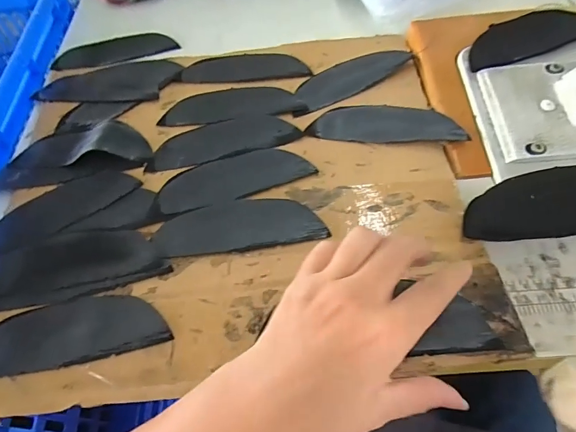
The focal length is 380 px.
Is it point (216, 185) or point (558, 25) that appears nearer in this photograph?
point (216, 185)

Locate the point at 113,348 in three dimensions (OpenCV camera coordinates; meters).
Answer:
(-0.121, 0.092, 0.264)

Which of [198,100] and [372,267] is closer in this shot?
[372,267]

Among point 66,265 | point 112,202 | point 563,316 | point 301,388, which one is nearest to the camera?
point 301,388

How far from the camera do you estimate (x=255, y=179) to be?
1.087 ft

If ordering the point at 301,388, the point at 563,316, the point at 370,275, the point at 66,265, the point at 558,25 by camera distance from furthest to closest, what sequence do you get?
the point at 558,25
the point at 66,265
the point at 563,316
the point at 370,275
the point at 301,388

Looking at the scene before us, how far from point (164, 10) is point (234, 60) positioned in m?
0.170

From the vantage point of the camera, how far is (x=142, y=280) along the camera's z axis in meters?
0.291

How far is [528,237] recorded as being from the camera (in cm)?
28.4

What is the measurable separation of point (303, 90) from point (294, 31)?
0.114m

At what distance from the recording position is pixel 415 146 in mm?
346

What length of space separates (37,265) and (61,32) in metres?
0.357

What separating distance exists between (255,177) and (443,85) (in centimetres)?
20.9

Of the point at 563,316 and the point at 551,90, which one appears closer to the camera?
the point at 563,316

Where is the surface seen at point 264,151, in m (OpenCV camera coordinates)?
(-0.022, -0.059, 0.348)

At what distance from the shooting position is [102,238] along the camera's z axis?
1.008 feet

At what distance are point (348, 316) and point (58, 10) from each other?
56.1cm

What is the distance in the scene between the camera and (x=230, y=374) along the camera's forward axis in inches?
7.29

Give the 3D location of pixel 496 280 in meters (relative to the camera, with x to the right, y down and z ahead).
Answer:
(0.151, 0.046, 0.274)

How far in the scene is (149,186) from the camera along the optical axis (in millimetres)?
337

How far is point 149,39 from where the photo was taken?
47.1cm

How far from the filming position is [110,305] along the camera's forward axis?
28.2 centimetres

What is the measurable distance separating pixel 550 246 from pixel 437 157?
11.3 cm
